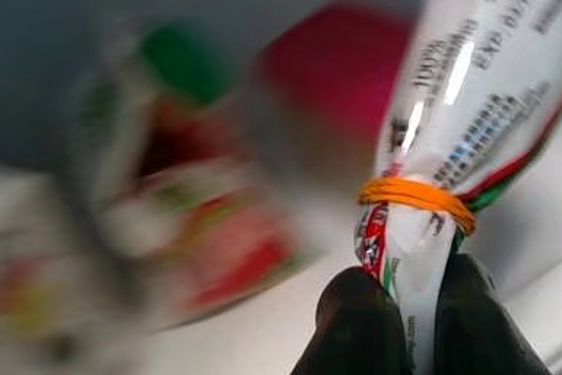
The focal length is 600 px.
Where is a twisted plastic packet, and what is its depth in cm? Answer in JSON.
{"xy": [511, 60], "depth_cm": 9.6}
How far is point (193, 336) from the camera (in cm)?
24.0
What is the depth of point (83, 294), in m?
0.19
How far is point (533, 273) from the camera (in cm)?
26.4
